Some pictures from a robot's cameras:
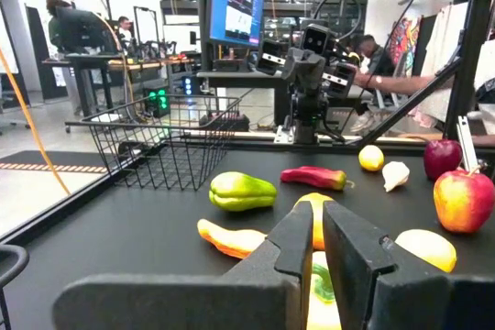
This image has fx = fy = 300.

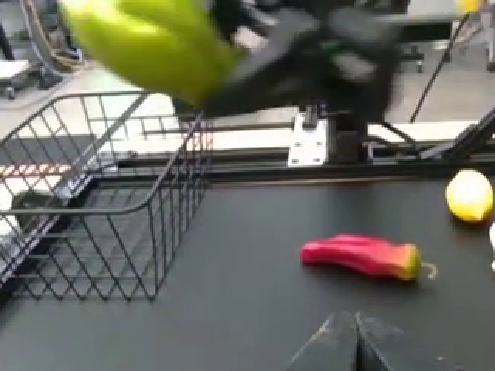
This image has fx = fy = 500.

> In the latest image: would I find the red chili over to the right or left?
right
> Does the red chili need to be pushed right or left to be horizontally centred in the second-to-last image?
left
